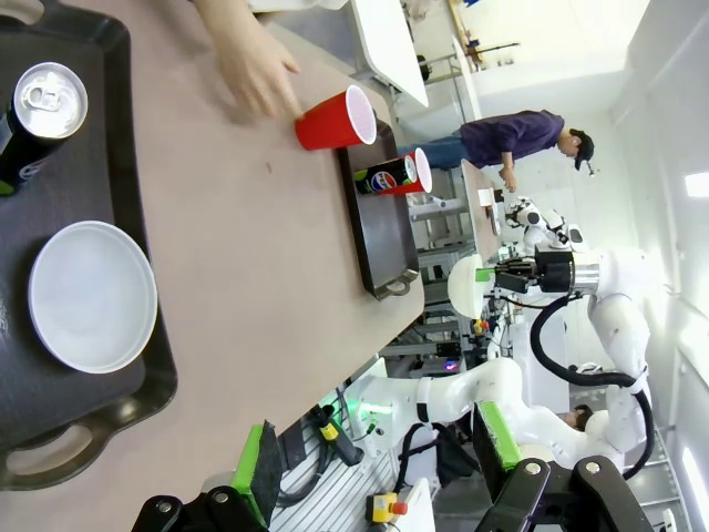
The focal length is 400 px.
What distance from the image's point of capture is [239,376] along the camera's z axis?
1.546ft

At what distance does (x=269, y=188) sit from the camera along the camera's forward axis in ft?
1.85

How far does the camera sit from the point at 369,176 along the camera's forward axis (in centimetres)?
75.4

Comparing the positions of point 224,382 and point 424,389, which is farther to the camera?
point 424,389

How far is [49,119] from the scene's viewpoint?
18.1 cm

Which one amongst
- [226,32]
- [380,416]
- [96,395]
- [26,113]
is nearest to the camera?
[26,113]

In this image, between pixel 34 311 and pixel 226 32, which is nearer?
pixel 34 311

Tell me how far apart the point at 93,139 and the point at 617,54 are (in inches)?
175.29

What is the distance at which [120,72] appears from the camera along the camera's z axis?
31.3cm

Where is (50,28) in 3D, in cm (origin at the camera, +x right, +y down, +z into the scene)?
(-26.9, -22.4, 24.2)

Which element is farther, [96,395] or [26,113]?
[96,395]

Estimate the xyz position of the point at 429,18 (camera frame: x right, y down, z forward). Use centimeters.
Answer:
(84.9, -259.9, 344.7)

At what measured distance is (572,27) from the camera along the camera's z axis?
3004mm

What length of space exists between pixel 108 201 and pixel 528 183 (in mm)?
4244

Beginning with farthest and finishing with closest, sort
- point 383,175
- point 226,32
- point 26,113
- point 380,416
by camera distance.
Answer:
point 380,416 → point 383,175 → point 226,32 → point 26,113

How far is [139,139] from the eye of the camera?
36.0cm

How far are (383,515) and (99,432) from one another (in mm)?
834

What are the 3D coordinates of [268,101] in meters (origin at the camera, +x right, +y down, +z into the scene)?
(-0.092, -0.207, 0.446)

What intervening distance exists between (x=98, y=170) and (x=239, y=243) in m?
0.21

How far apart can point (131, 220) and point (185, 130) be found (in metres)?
0.16

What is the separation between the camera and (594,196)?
3.72 meters

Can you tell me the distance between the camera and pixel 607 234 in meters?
3.72

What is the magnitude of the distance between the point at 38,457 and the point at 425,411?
2.725 feet
